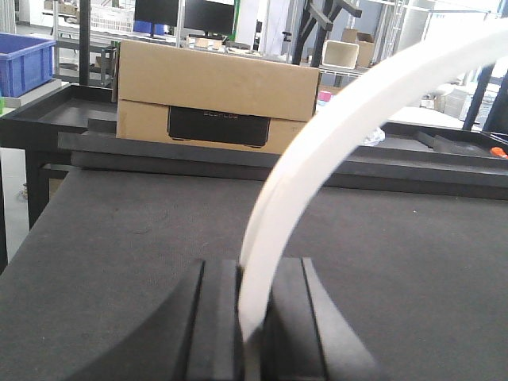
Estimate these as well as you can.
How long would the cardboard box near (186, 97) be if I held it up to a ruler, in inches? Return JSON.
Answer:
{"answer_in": 17.5}
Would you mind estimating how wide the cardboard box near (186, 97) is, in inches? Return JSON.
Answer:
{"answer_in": 8.2}
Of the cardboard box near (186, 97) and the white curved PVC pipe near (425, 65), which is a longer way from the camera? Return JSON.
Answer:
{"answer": "cardboard box"}
